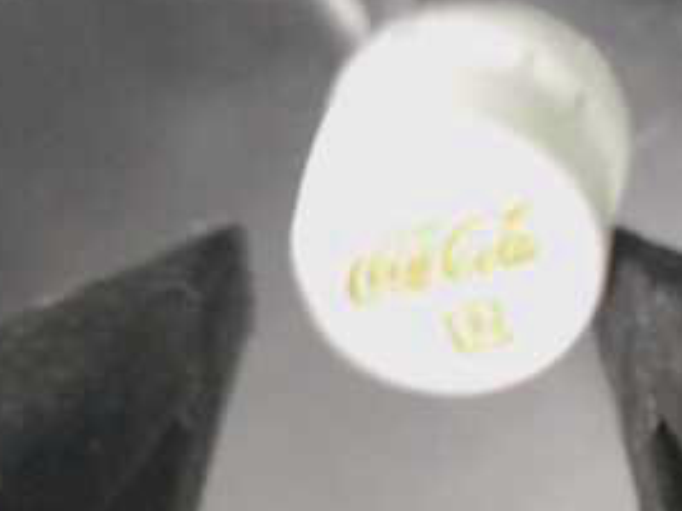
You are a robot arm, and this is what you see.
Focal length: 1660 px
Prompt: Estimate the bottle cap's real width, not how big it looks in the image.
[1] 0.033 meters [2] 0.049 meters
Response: 1

